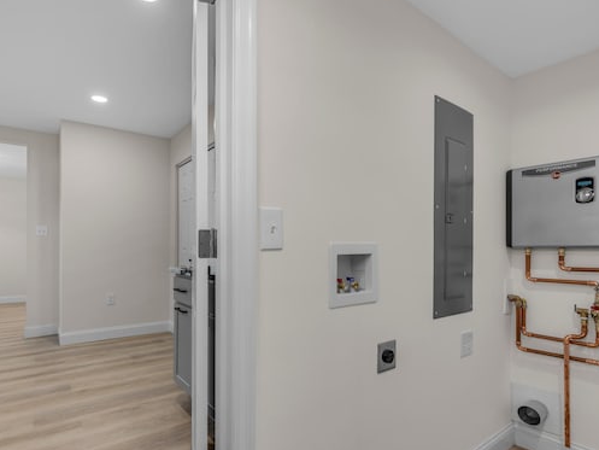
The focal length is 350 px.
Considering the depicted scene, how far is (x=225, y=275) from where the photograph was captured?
1.07 m

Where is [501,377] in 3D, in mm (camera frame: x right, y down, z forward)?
(1214, 923, 2231)

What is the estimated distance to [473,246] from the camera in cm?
202

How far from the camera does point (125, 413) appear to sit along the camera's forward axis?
2.28 metres

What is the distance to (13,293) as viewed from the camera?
6536mm

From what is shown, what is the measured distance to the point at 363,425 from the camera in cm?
138

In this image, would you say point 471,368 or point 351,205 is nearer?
point 351,205

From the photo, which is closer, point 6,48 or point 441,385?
point 441,385

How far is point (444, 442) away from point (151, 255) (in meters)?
3.85

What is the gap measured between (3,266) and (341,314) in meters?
8.01

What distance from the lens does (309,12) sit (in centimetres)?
124

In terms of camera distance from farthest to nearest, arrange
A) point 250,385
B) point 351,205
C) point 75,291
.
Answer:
point 75,291
point 351,205
point 250,385

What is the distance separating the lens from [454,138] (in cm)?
189

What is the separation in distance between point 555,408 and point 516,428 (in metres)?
0.26

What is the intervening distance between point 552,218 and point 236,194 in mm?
1977

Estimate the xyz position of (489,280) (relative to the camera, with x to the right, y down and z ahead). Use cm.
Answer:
(111, 33, 216)

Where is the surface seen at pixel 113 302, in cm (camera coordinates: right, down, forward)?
(-231, 96, 411)

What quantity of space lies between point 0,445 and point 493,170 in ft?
10.9

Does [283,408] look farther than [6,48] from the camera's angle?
No

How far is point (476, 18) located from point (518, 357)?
1978 millimetres

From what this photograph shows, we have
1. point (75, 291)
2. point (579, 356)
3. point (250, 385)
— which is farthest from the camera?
point (75, 291)

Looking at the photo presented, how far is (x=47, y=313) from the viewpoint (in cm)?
408

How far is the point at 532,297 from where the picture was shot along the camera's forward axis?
2291 millimetres
